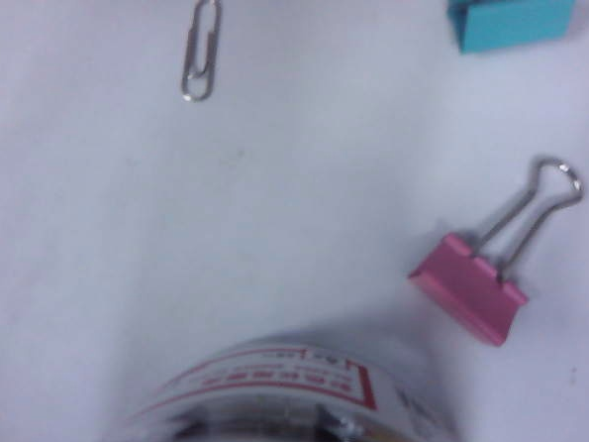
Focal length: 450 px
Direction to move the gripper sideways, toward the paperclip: left.
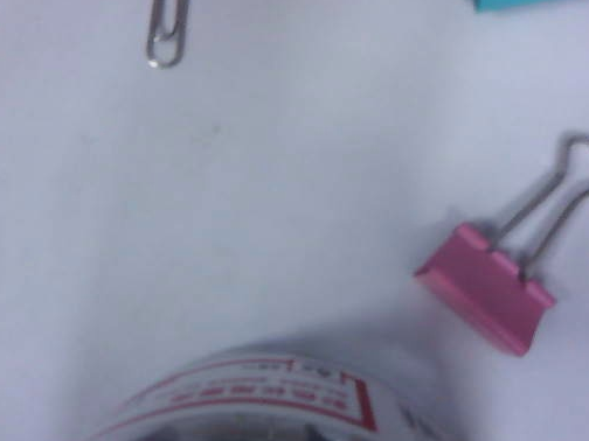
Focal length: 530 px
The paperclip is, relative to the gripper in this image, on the left.
